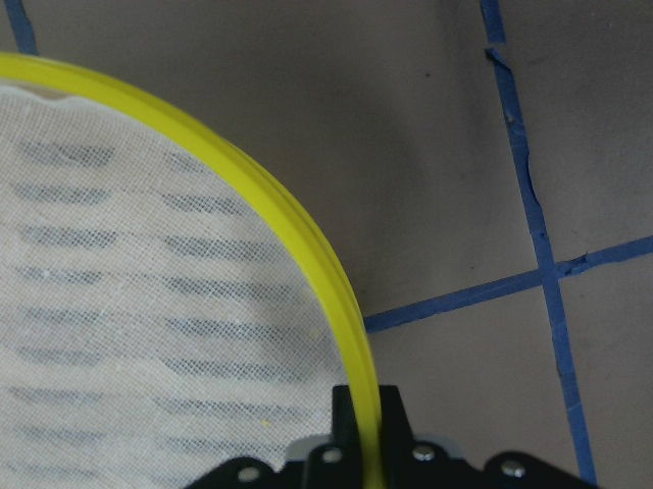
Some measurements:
- What depth would a depth sensor at the camera report for pixel x=156, y=256? Measure in millimeters.
- About 159 mm
- Determine whether pixel x=420, y=249 is located at a distance greater than 400 mm from the camera. Answer yes or no.
- No
- Is pixel x=611, y=380 less than 180 mm away from where the picture was taken? Answer yes or no.
- No
